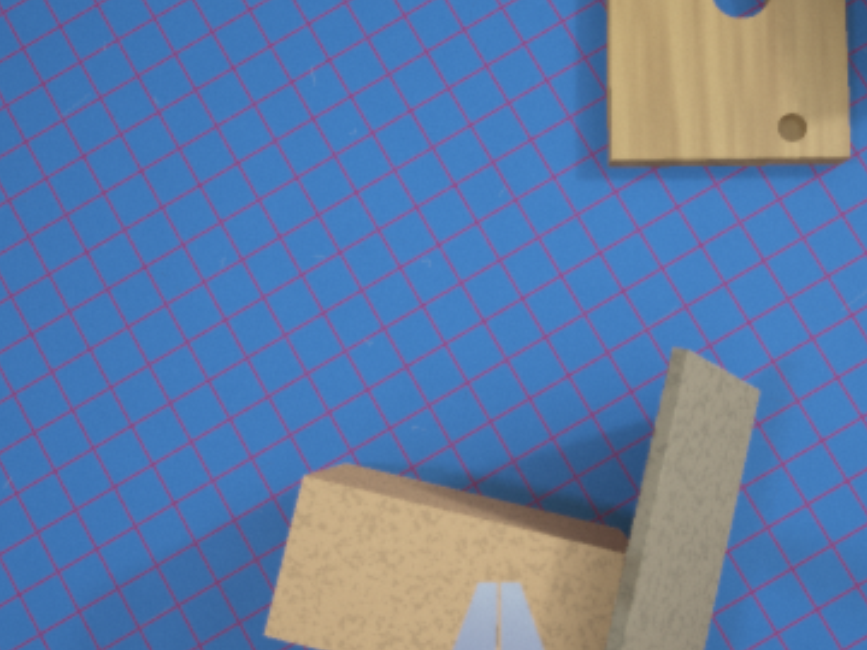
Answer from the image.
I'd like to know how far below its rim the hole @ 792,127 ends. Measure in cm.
0.5
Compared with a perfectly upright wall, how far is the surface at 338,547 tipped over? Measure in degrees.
90
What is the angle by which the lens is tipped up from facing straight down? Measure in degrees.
10
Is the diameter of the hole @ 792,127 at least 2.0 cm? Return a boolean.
false
